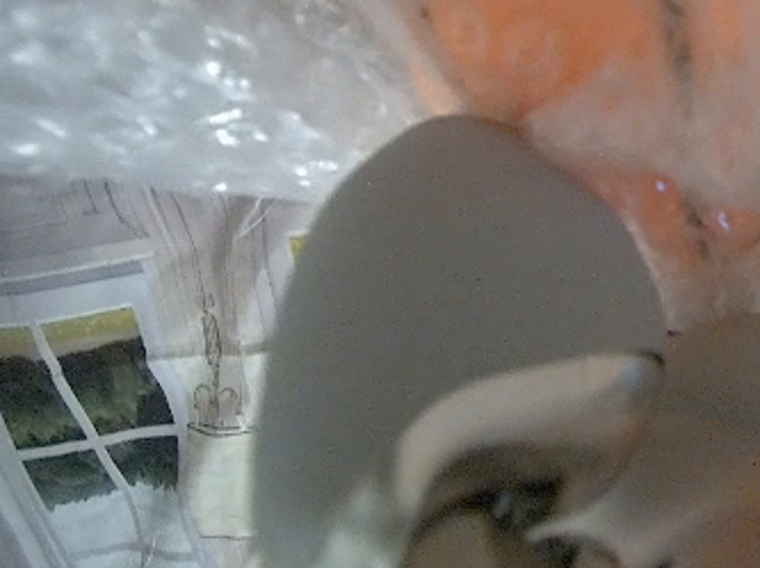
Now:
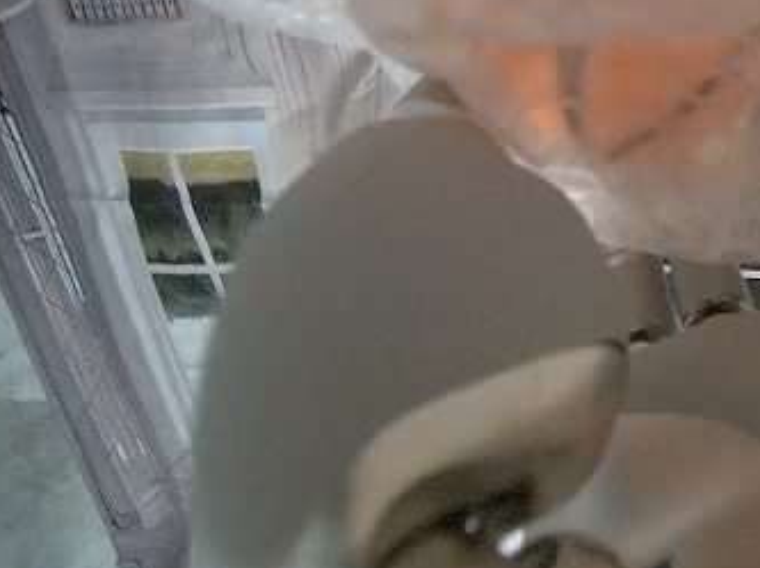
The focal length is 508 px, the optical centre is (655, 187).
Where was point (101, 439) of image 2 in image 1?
out of view
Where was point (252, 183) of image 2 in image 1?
[134, 343]
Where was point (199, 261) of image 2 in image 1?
[79, 436]
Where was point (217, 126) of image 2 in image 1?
[88, 288]
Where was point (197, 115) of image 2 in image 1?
[63, 279]
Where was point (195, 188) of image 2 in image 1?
[67, 358]
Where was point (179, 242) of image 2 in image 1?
[52, 421]
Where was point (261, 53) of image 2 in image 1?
[133, 204]
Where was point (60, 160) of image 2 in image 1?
out of view
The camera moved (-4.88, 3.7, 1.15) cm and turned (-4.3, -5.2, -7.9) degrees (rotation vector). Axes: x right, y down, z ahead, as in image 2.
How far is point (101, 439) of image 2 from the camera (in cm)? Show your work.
Same point in image 1: out of view, so can't triangulate
Depth ≈ 67.5 cm
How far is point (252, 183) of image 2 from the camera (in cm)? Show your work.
Same point in image 1: (134, 343)
Lens distortion: small, but non-square pixels can throw off triangulation
Depth ≈ 54.6 cm
